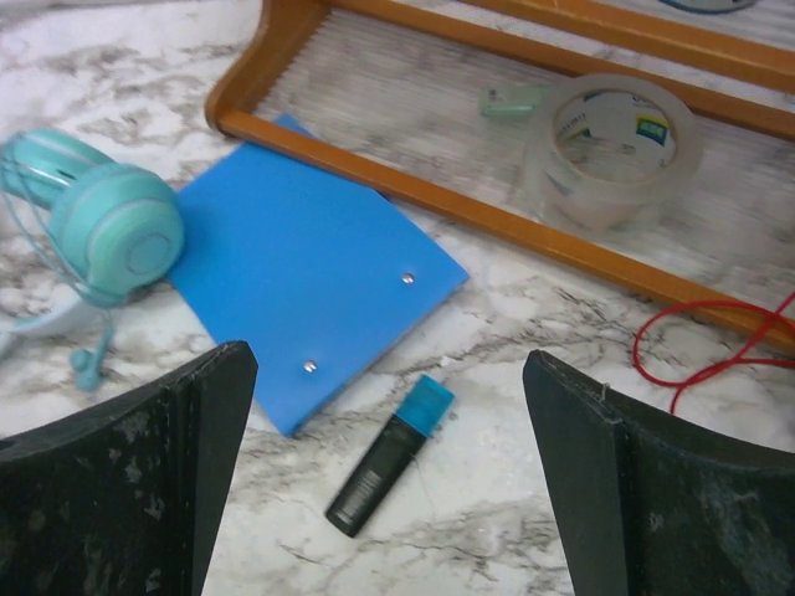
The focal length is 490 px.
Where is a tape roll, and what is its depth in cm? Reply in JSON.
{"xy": [625, 114], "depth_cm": 34.4}
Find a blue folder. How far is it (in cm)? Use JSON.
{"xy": [302, 266], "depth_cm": 35.1}
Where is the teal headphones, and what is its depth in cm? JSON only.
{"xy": [114, 230], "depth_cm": 30.7}
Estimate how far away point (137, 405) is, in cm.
9.7
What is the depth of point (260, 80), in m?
0.425
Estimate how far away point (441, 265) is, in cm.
33.5
